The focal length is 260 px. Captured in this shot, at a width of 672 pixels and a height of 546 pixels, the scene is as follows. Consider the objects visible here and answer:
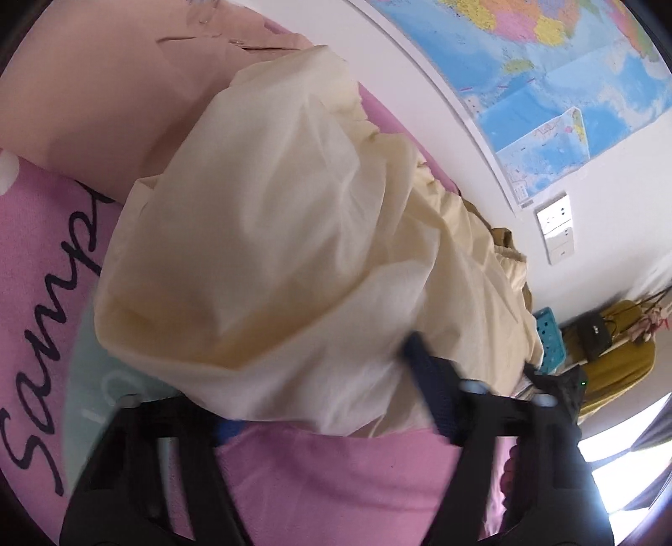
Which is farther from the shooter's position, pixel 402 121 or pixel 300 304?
pixel 402 121

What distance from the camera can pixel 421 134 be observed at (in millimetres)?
301

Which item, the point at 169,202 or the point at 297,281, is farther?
the point at 297,281

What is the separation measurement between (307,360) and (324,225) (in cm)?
4.5

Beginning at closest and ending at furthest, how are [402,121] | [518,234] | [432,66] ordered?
[432,66]
[402,121]
[518,234]

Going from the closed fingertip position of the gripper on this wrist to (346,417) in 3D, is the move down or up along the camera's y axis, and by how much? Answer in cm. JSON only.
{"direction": "down", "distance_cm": 2.3}

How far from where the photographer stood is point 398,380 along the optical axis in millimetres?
102

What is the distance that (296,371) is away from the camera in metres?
0.076

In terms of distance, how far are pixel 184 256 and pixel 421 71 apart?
0.317 meters

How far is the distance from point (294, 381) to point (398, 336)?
4.5cm

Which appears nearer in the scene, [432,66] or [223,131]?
[223,131]

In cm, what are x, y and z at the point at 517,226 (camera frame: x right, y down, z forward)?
(36.2, -8.9, 42.4)

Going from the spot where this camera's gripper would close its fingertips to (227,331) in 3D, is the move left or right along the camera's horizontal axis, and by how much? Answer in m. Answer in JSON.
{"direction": "left", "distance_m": 0.032}

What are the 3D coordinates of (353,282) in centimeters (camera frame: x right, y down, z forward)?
(0.6, 0.4, 8.9)

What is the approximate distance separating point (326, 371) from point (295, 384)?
1.1 centimetres

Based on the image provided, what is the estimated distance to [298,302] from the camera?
0.264 feet

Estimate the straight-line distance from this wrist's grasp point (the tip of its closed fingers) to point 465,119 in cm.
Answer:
32.5

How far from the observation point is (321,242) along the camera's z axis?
0.085 metres

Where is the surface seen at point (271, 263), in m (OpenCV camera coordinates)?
(-0.019, -0.002, 0.075)

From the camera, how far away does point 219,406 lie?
0.202ft

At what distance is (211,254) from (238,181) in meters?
0.022

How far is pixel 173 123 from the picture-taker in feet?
0.269

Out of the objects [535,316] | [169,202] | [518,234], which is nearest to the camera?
[169,202]

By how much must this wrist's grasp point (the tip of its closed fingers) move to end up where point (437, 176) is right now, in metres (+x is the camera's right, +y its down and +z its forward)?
(0.145, -0.171, 0.206)

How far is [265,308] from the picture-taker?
76 millimetres

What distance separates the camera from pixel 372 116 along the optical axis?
10.61 inches

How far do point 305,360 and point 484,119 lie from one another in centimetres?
36.4
